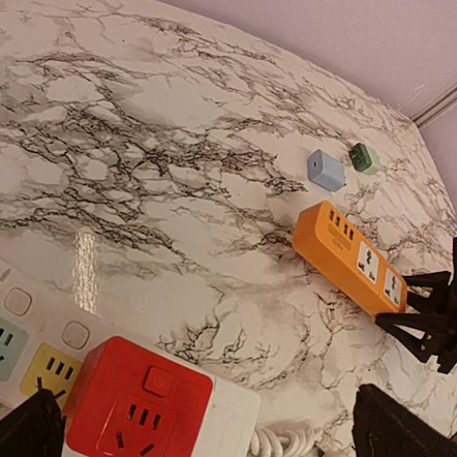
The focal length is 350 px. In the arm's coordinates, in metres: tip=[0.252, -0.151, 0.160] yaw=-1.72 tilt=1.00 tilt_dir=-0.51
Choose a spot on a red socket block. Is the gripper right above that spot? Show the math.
Red socket block: pixel (136, 404)
Going straight down, the gripper lands at: (138, 405)
Error right in the picture ~ -0.001 m
Error up in the picture ~ 0.000 m
Picture right, in the arm's axes = (cos(yaw), sin(yaw)) = (cos(-1.72), sin(-1.72)) = (-0.149, -0.989)
Picture up, in the arm's axes = (-sin(yaw), cos(yaw)) = (0.989, -0.149)
Move = error right * picture right + error up * picture up = -0.001 * (-0.149, -0.989) + 0.000 * (0.989, -0.149) = (0.000, 0.001) m
Goal = tip + move = (0.252, -0.151) + (0.000, 0.001) = (0.252, -0.150) m
Distance to move = sqrt(0.000**2 + 0.001**2) = 0.001 m
Lined up (within 0.02 m)? 0.001 < 0.02, so yes
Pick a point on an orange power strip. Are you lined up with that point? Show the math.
Orange power strip: pixel (332, 244)
Going straight down, the gripper lands at: (138, 405)
Error right in the picture ~ 0.178 m
Error up in the picture ~ 0.128 m
Picture right, in the arm's axes = (cos(yaw), sin(yaw)) = (cos(-1.72), sin(-1.72)) = (-0.149, -0.989)
Picture up, in the arm's axes = (-sin(yaw), cos(yaw)) = (0.989, -0.149)
Move = error right * picture right + error up * picture up = 0.178 * (-0.149, -0.989) + 0.128 * (0.989, -0.149) = (0.100, -0.195) m
Goal = tip + move = (0.252, -0.151) + (0.100, -0.195) = (0.352, -0.346) m
Distance to move = sqrt(0.100**2 + (-0.195)**2) = 0.219 m
Lined up (within 0.02 m)? 0.219 >= 0.02, so no
